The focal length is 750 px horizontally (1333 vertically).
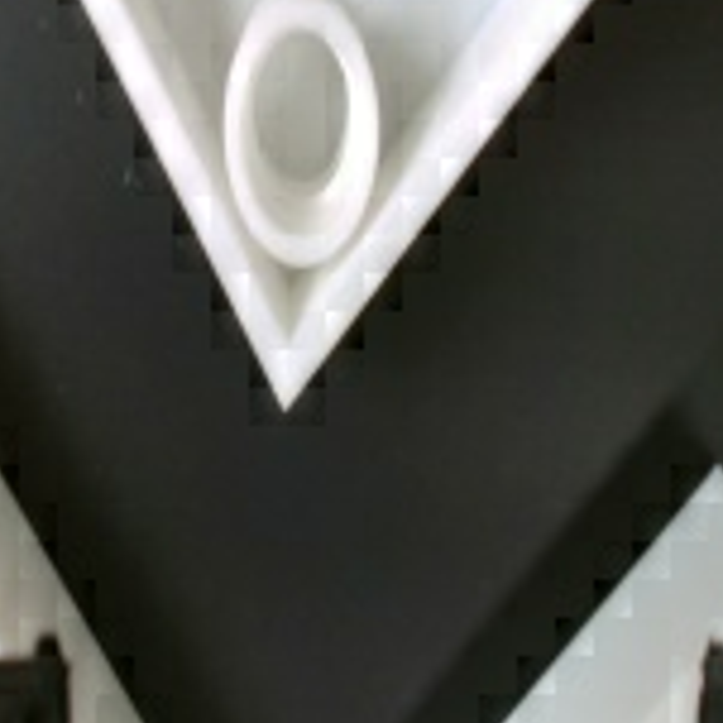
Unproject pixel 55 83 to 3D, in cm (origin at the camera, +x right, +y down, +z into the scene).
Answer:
(-7.1, -3.6, 17.3)

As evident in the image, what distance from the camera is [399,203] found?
162 mm

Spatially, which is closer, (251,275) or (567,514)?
(251,275)

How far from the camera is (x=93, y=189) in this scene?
0.178 metres

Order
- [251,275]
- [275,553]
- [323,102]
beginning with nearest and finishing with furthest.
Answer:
[251,275] < [323,102] < [275,553]

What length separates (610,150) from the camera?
188mm

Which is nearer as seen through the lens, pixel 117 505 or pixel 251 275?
pixel 251 275

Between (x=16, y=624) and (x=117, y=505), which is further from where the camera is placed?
(x=117, y=505)

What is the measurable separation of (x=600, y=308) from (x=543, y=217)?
0.82 inches

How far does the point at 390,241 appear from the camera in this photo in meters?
0.161

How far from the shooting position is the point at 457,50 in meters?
0.180

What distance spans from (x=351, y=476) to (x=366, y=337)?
2.2cm

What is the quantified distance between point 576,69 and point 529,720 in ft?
0.314

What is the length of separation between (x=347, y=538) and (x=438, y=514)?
0.080ft

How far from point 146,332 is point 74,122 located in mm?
33

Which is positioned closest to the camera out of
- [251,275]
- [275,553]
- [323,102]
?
[251,275]

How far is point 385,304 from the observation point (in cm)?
19.0

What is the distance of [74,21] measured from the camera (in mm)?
170

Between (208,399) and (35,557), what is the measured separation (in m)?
0.047

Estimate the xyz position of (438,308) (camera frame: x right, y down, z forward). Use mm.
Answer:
(19, -8, 191)

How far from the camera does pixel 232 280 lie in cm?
15.8

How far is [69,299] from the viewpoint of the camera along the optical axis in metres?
0.182

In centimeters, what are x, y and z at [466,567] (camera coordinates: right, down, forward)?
(2.8, 3.1, 20.5)
